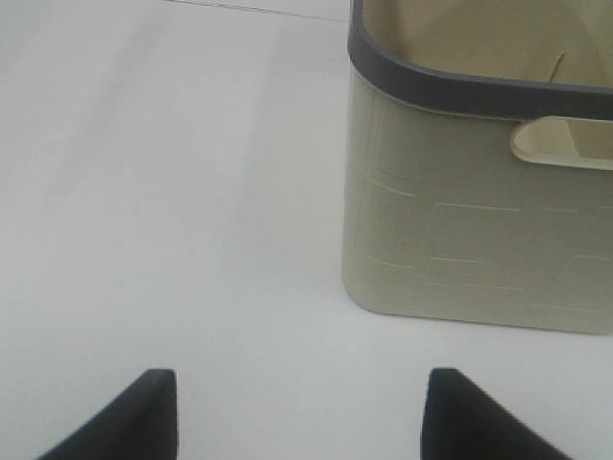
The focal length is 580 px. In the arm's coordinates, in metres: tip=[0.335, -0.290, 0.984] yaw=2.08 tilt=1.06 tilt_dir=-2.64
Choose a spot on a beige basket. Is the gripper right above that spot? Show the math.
Beige basket: at (497, 221)
Spot straight below the gripper: below the picture
Gap right in the picture ~ 0.114 m
Gap up in the picture ~ 0.164 m
Picture right, in the arm's axes = (cos(yaw), sin(yaw)) = (cos(2.08), sin(2.08)) = (-0.487, 0.873)
Picture up, in the arm's axes = (-sin(yaw), cos(yaw)) = (-0.873, -0.487)
Move = gap right * picture right + gap up * picture up = 0.114 * (-0.487, 0.873) + 0.164 * (-0.873, -0.487) = (-0.199, 0.020) m
Goal = tip + move = (0.335, -0.290) + (-0.199, 0.020) = (0.136, -0.270) m
Length of the move = sqrt((-0.199)**2 + 0.020**2) = 0.200 m
Lined up (within 0.02 m)? 0.200 >= 0.02, so no
